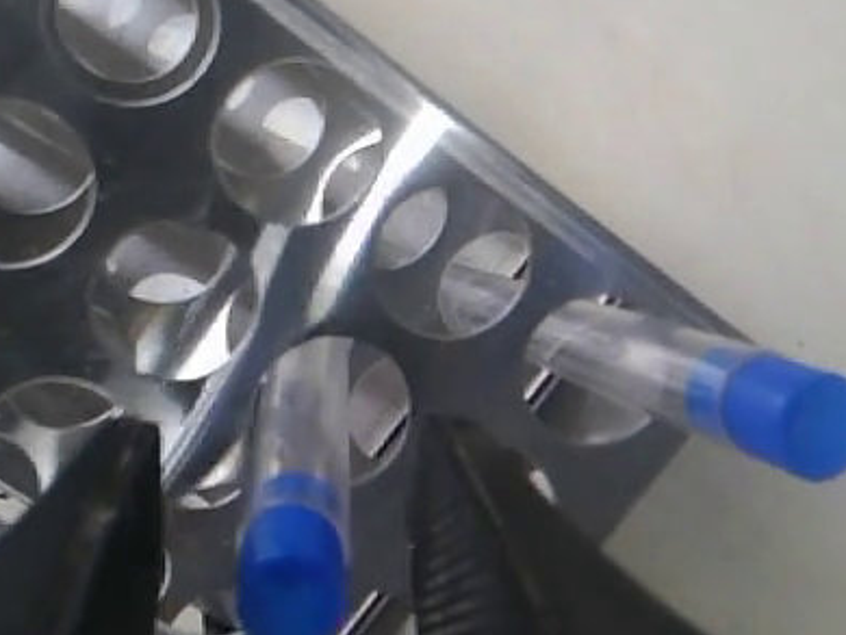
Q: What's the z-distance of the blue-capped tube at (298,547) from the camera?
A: around 0.109 meters
